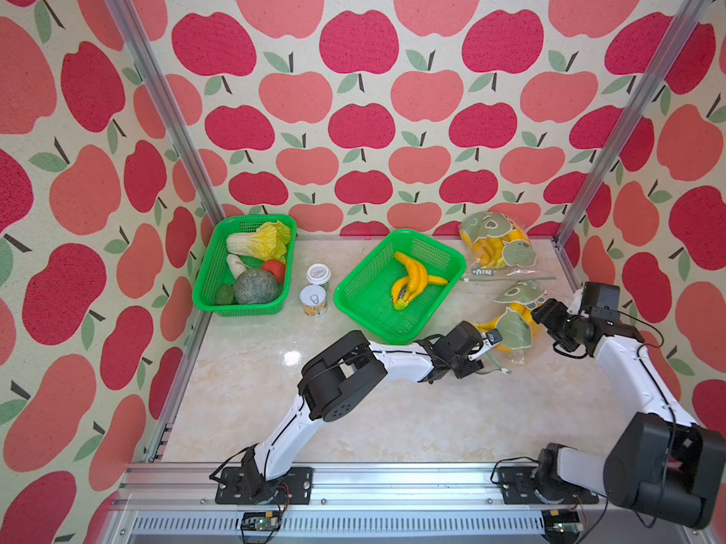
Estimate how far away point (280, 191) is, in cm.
113.0
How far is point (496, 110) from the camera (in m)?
0.942
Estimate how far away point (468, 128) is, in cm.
97.8
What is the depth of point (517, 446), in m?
0.808
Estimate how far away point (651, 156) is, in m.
0.867
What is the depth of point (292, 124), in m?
0.962
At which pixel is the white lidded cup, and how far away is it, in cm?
(318, 274), 104.8 cm
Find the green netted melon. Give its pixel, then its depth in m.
(255, 286), 0.960 m
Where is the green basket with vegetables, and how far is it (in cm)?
(247, 266), 111.1 cm
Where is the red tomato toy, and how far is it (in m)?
(273, 266), 1.066 m
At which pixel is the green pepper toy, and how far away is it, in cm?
(225, 294), 101.5 cm
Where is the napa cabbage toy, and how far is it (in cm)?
(270, 241), 108.6 cm
